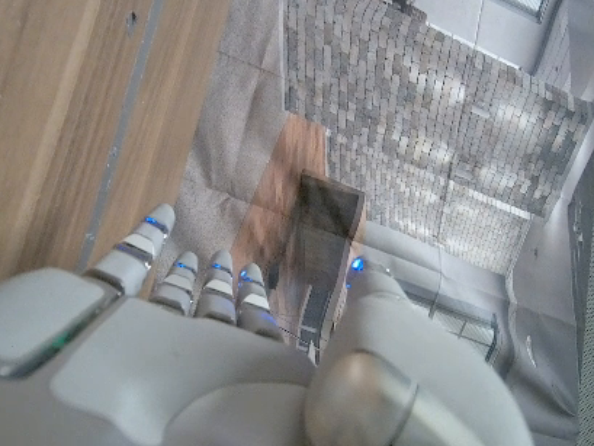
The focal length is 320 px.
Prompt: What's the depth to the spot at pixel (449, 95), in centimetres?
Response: Close to 67.8 centimetres.

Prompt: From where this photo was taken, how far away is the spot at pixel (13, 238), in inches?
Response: It's roughly 6.0 inches from the lens.

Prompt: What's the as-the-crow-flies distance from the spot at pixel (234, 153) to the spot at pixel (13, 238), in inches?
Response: Approximately 16.4 inches.

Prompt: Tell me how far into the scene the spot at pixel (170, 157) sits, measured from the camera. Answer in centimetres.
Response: I'd estimate 41.2 centimetres.

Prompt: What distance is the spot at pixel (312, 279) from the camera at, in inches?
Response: About 21.8 inches.

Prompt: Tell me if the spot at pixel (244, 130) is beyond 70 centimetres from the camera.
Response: no

